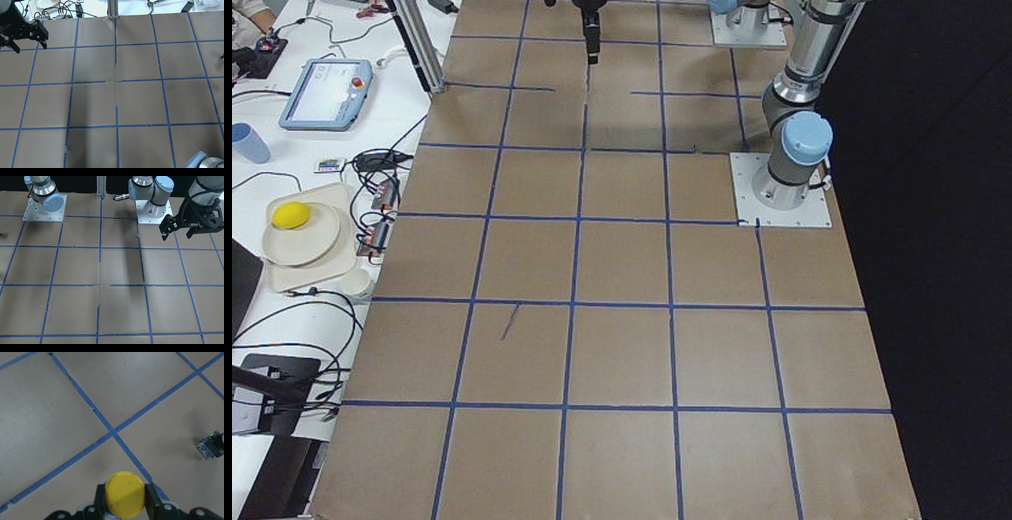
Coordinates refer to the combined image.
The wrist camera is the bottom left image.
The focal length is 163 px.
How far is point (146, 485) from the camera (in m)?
0.154
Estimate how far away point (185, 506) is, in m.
0.271
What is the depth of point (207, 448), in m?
0.283
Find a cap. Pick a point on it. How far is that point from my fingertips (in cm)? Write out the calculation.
Where the fingertips would meet: pixel (124, 494), depth ≈ 16.0 cm
Cap: pixel (125, 497), depth ≈ 14.2 cm
Ahead = object depth - fingertip depth = 14.2 - 16.0 = -1.8 cm
Right of the fingertips ≈ -0.1 cm
Down from the fingertips ≈ -0.4 cm
Straight-line distance = sqrt(ahead^2 + right^2 + down^2) = sqrt((-1.8)^2 + (-0.1)^2 + (-0.4)^2) = 1.8 cm
